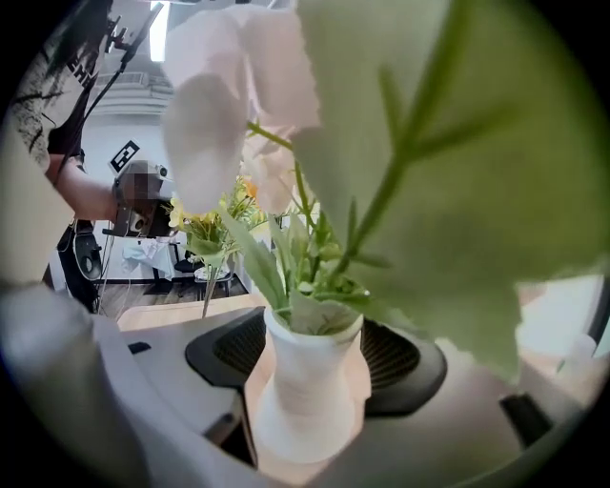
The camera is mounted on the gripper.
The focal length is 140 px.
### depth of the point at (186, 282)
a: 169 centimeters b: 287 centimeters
a

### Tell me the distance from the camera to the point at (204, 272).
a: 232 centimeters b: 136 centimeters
b

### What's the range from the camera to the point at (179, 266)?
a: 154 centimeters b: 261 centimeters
a

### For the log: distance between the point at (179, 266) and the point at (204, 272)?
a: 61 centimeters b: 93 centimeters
a

